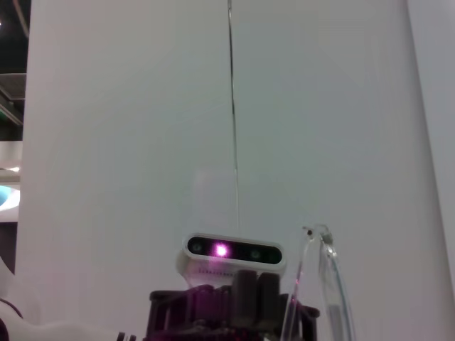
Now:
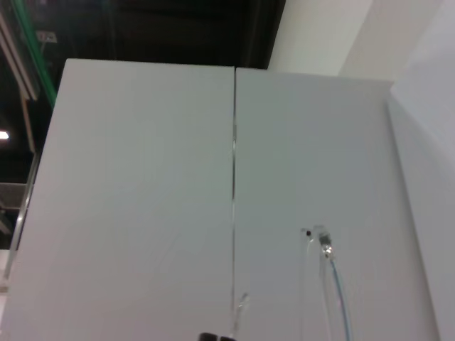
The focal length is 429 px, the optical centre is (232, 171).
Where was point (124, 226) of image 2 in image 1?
[123, 112]
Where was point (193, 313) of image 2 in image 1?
[199, 191]
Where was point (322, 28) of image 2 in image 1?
out of view
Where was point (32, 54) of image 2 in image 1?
out of view
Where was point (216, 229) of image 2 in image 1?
[216, 110]
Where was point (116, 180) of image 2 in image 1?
[109, 65]
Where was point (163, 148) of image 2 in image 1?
[154, 26]
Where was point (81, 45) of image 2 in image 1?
out of view
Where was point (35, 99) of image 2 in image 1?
out of view
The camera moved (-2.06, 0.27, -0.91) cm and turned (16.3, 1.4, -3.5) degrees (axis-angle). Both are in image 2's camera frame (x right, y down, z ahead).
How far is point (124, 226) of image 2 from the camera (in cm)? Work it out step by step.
Same point in image 1: (123, 112)
Lens distortion: small
Without the rotation = (123, 112) rotated by (-16.3, -1.4, 3.5) degrees = (112, 228)
Shift in x = 112 − 124 = -12 px
Pixels from centre = 112 − 232 = -120 px
Depth = (focal length × move right − pixels from centre × move ahead) / shift = (429 × (-2.06) − (-120) × (-0.91)) / (-12) = (-883.74 − 109.2) / (-12) = -992.94 / (-12) = 82.7 cm
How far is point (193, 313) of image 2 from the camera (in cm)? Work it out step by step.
Same point in image 1: (199, 191)
Lens distortion: small
Without the rotation = (199, 191) rotated by (-16.3, -1.4, 3.5) degrees = (181, 316)
Shift in x = 181 − 193 = -12 px
Pixels from centre = 181 − 232 = -51 px
Depth = (focal length × move right − pixels from centre × move ahead) / shift = (429 × (-2.06) − (-51) × (-0.91)) / (-12) = (-883.74 − 46.41) / (-12) = -930.15 / (-12) = 77.5 cm
